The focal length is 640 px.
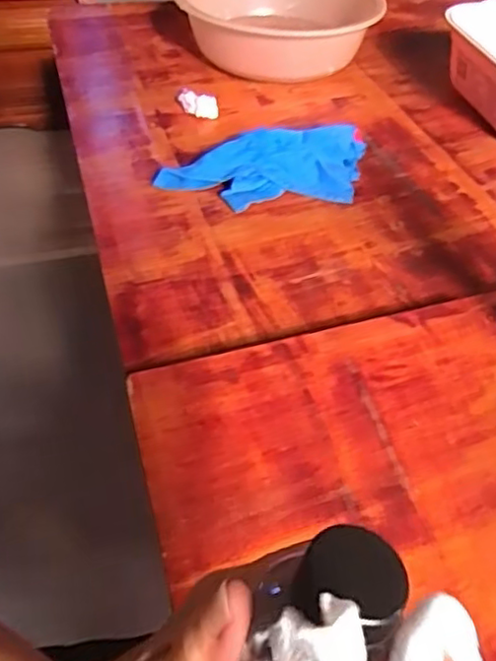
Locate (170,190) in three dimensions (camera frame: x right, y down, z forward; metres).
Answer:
(-0.091, -0.171, 0.745)

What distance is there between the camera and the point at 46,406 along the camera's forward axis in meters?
1.197

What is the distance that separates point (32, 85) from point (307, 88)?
104.7 cm

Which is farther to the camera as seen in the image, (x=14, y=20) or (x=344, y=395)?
(x=14, y=20)

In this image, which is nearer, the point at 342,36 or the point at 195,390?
the point at 195,390

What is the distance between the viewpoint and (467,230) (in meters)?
0.713

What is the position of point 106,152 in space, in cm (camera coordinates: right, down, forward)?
(-18.0, -23.4, 80.4)

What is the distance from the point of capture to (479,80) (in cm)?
86.5

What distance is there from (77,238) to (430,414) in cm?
159.2

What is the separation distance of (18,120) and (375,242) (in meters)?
1.430

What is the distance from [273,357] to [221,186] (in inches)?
10.62

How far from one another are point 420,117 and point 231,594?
82.6cm

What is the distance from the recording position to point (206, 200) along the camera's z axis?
2.401 ft

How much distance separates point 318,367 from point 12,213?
1561 mm

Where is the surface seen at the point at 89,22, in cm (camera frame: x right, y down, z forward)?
(-28.1, -55.1, 107.5)

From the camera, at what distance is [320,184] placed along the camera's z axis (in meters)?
0.755

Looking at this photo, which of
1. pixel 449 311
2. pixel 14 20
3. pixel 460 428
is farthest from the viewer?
pixel 14 20

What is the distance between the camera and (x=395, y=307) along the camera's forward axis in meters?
0.617

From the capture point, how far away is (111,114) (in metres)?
0.874

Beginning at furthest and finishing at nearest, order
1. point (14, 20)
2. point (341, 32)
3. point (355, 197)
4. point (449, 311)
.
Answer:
1. point (14, 20)
2. point (341, 32)
3. point (355, 197)
4. point (449, 311)

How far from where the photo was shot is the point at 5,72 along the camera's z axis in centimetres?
163.9

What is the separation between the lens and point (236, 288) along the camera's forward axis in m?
0.641
